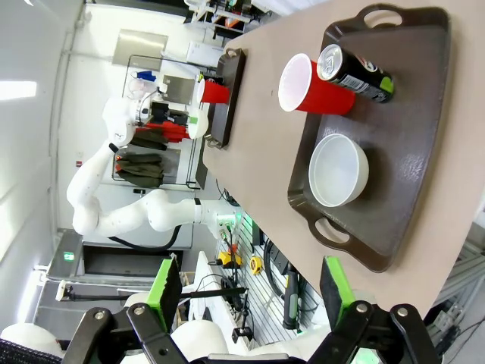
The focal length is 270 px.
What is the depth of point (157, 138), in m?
4.302
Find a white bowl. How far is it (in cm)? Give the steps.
Pixel: (339, 163)
Edges: (338, 134), (338, 205)
Span in the image = 205 - 134 = 71 px
Physical span: about 11.3 cm
Distance from the camera = focal length * physical span / span in the image = 270 * 11.3 / 71 = 43.0 cm
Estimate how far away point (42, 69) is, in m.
2.620
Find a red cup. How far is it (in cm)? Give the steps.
Pixel: (211, 92)
Edges: (213, 103), (214, 82)
Span in the image = sqrt((214 - 213)^2 + (103 - 82)^2) = 21 px
Physical span: about 8.1 cm
Distance from the camera = focal length * physical span / span in the image = 270 * 8.1 / 21 = 104.1 cm
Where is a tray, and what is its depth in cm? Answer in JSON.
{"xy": [395, 132], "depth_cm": 35.7}
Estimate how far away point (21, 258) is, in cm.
264.4
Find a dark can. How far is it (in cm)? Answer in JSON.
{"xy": [339, 67], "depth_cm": 30.9}
